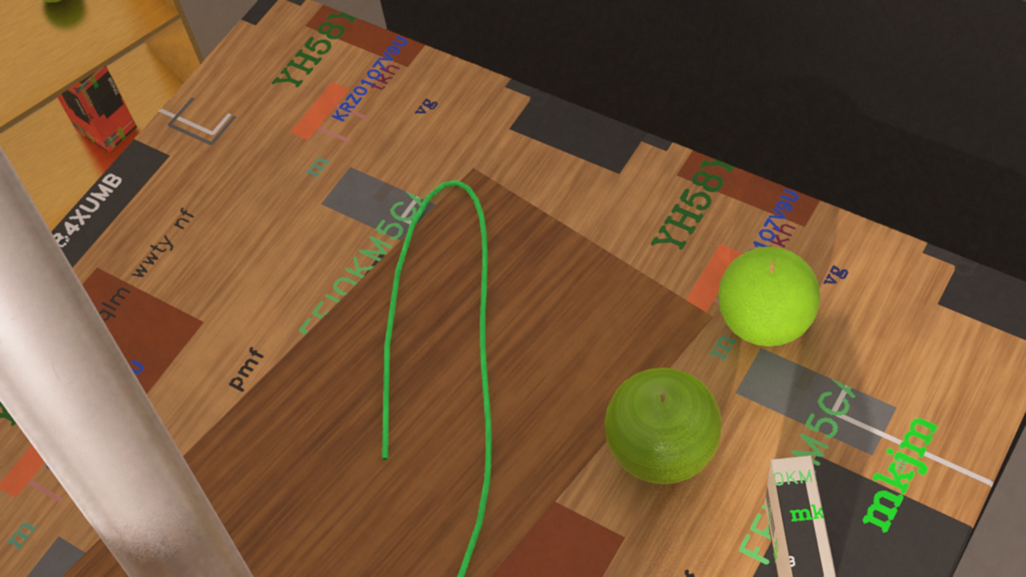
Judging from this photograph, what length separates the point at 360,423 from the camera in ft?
3.32

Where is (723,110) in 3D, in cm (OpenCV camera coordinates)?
(19.9, -16.9, 130.2)

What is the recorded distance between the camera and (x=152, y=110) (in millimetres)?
2436

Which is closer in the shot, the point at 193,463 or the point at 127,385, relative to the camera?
the point at 127,385

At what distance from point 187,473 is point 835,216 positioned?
0.59 m

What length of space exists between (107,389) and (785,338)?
539mm

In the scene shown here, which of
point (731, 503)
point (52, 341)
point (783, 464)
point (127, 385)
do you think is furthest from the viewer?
point (731, 503)

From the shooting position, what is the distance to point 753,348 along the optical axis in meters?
1.01

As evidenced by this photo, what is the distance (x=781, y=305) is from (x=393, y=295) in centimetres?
29.8

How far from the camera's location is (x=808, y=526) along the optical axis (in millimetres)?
862

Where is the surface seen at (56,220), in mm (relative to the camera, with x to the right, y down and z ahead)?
(-772, -116, 2324)

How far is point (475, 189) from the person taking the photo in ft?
3.67

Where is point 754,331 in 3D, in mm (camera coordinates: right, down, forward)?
(171, 30, 977)

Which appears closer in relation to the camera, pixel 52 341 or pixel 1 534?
pixel 52 341

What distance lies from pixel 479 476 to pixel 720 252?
25.9 centimetres

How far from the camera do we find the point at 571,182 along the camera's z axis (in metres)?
1.11

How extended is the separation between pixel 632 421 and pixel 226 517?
30.1 centimetres

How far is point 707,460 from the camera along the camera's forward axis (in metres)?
0.93

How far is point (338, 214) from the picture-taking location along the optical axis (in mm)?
1118

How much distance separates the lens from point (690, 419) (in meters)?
0.91

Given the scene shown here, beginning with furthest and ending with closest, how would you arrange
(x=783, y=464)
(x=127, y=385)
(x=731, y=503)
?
(x=731, y=503) > (x=783, y=464) > (x=127, y=385)

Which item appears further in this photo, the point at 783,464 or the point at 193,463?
the point at 193,463

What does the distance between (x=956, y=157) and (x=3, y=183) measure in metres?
0.89
